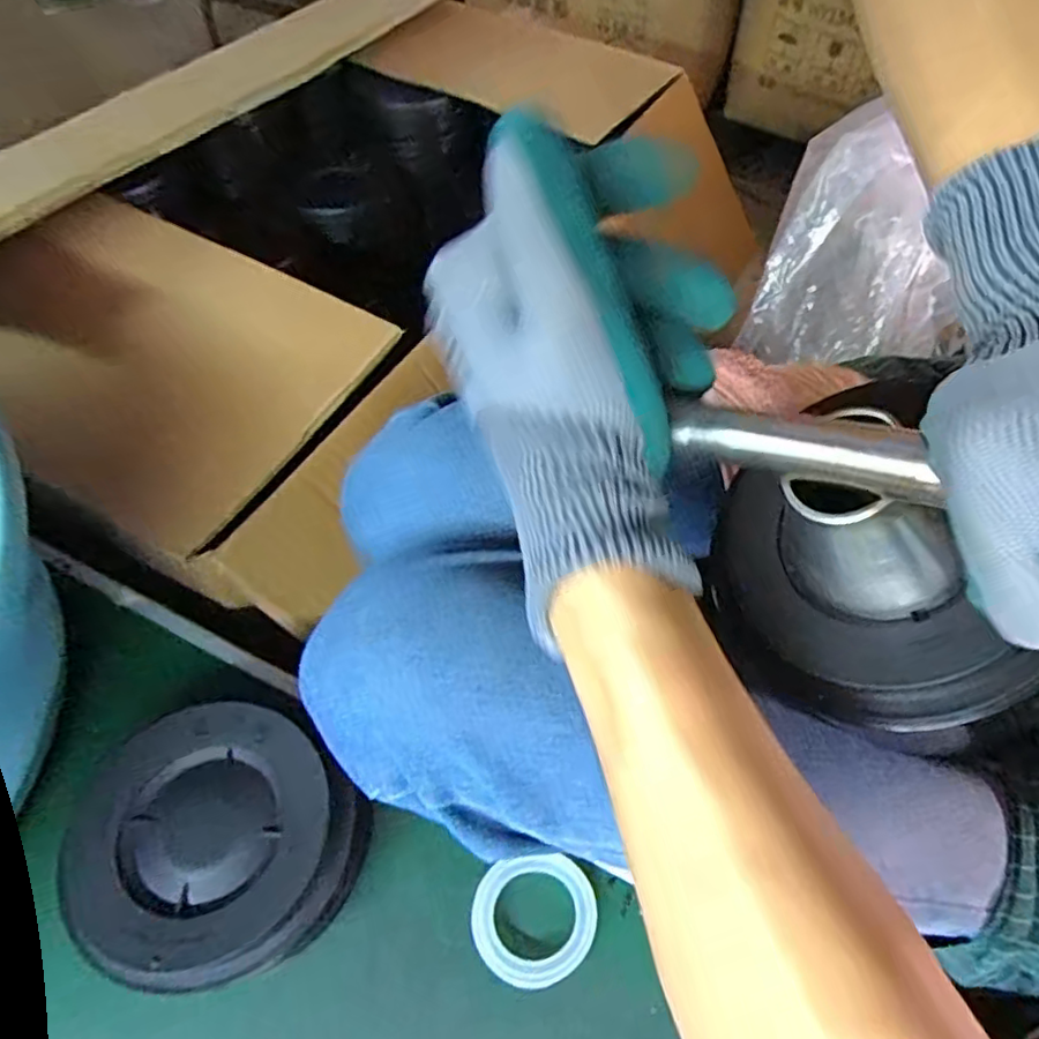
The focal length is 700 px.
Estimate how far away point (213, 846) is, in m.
0.304
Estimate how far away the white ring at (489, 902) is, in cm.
33.4
